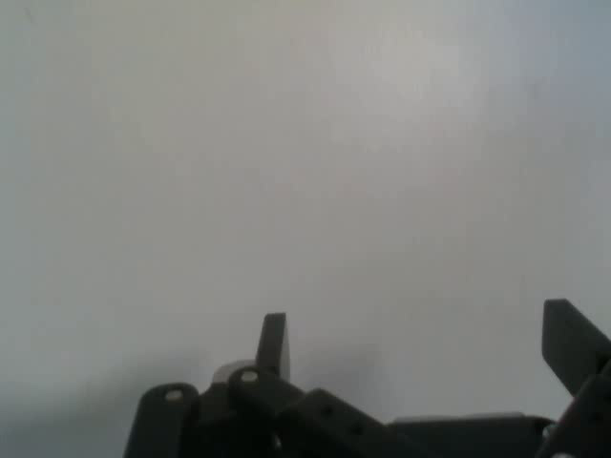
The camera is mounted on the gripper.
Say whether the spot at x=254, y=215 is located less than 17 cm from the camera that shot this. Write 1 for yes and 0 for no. 0
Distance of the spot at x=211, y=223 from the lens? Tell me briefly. Around 38.1 cm.
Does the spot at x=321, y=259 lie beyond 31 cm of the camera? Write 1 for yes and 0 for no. 1
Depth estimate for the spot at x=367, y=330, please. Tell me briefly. Close to 40.2 cm.
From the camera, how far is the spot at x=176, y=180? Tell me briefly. Roughly 37.6 cm from the viewpoint.
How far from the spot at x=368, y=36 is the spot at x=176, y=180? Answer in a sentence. It comes to 16.2 cm.
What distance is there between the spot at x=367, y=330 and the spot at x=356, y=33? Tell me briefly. Around 20.4 cm.
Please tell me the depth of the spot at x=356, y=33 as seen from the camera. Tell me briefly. 39.3 cm.
